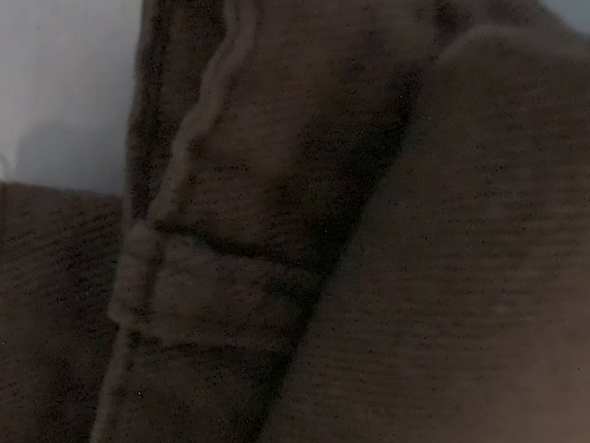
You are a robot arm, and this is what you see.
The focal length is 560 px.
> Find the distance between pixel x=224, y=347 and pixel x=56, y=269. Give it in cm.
3.2 cm
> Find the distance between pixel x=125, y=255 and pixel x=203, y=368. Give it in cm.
2.0 cm
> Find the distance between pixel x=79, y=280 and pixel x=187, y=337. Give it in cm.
2.5 cm
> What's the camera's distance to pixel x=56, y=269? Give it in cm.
9.3 cm
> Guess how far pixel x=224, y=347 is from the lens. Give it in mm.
85 mm
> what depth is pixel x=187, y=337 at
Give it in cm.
8.2 cm
